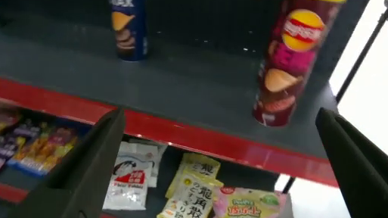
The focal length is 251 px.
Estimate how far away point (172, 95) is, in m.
0.447
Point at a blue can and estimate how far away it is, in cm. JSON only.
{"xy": [127, 22], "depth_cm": 47.1}
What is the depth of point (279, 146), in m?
0.378
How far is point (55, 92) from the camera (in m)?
0.419
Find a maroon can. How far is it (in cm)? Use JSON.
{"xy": [291, 60], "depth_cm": 32.9}
